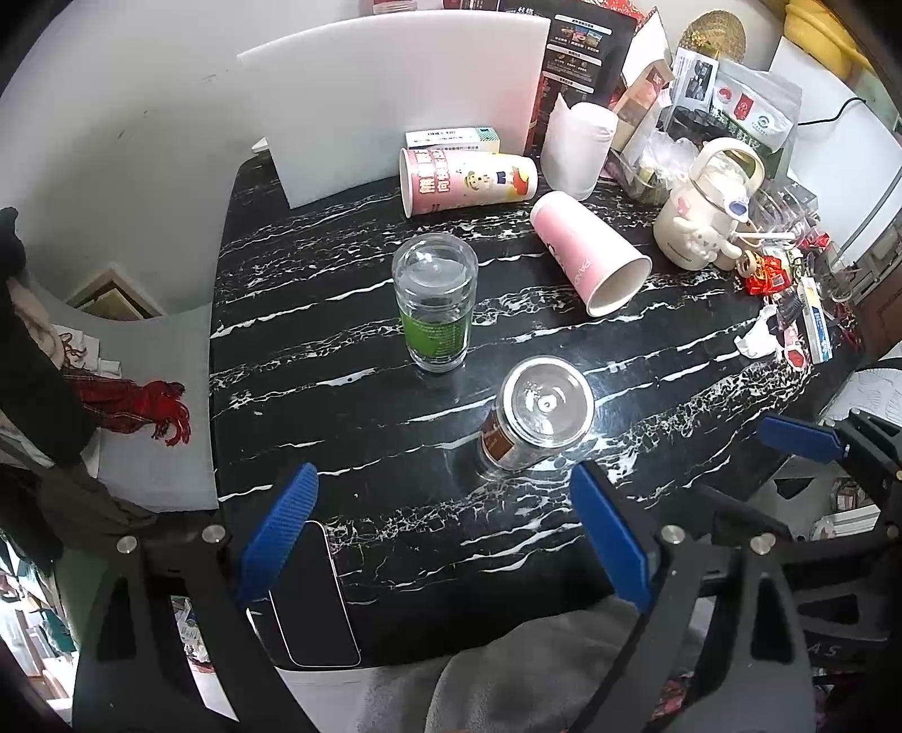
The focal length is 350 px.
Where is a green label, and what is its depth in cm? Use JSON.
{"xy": [436, 336], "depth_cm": 27.3}
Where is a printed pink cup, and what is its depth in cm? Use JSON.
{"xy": [467, 180], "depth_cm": 37.7}
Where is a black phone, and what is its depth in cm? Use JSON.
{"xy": [313, 597], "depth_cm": 24.9}
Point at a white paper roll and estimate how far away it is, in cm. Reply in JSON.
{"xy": [574, 147], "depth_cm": 38.0}
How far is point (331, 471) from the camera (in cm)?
30.6
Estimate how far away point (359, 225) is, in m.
0.428
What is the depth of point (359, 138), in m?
0.390
